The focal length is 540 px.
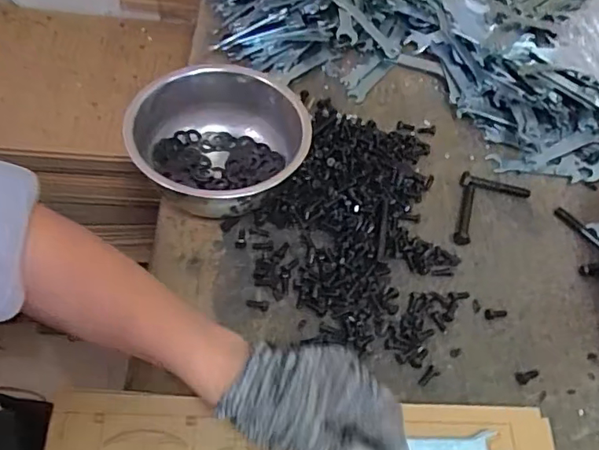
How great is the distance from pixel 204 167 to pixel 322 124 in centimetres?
13.9

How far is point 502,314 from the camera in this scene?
50.5 cm

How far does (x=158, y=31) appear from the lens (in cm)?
87.3

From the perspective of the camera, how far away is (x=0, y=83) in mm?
793

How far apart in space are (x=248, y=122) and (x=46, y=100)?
385 millimetres

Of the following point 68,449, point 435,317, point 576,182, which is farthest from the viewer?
point 576,182

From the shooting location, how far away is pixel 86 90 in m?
0.805

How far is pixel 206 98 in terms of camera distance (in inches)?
22.32

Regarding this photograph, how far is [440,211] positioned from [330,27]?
275 millimetres

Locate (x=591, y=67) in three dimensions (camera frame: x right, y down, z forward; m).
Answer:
(0.298, -0.161, 0.552)

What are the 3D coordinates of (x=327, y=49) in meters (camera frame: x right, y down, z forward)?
(0.035, -0.220, 0.675)

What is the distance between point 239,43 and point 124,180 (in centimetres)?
24.9

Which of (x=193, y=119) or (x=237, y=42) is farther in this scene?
(x=237, y=42)

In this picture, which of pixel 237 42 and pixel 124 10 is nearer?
pixel 237 42

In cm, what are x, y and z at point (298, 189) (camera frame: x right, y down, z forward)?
(-0.1, -3.6, 54.4)

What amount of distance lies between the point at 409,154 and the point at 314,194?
0.133 meters

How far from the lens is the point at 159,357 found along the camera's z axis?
1.208 feet

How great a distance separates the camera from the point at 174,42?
87.3cm

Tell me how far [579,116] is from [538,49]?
105 mm

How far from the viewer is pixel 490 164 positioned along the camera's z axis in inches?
24.35

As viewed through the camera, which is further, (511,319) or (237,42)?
(237,42)

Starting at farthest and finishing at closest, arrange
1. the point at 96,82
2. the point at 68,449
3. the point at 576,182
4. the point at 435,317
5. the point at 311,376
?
the point at 96,82
the point at 576,182
the point at 435,317
the point at 68,449
the point at 311,376

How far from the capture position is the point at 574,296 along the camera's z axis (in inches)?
20.76
